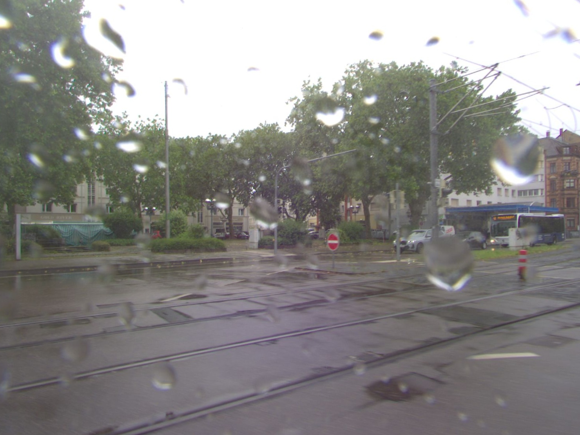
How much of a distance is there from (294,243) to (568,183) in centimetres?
7132

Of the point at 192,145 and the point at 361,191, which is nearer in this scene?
the point at 361,191

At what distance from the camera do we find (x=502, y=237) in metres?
35.5

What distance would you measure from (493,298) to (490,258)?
11768mm

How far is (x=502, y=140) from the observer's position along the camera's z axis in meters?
40.3

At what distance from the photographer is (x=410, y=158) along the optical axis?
3786cm

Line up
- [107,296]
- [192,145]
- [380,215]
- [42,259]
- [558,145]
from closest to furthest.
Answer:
[107,296] < [42,259] < [192,145] < [380,215] < [558,145]

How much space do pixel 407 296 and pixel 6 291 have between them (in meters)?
9.95

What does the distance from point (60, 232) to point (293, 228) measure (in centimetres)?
2484

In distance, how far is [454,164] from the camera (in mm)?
41199

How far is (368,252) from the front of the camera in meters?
30.2

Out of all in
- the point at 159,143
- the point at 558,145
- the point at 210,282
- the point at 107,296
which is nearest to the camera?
the point at 107,296

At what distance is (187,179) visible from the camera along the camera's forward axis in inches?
2229

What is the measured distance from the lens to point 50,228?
1450 inches

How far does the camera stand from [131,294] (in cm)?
875

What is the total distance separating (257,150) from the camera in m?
61.0

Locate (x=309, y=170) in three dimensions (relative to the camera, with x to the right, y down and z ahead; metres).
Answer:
(2.41, -5.81, 50.09)

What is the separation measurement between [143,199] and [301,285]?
171 feet

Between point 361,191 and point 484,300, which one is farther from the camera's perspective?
point 361,191

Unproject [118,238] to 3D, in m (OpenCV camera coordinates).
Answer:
(-17.61, 2.11, 38.94)

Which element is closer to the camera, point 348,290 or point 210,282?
point 348,290

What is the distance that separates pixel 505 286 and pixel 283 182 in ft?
207

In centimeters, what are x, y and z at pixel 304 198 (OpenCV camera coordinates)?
(201, -265, 5453)
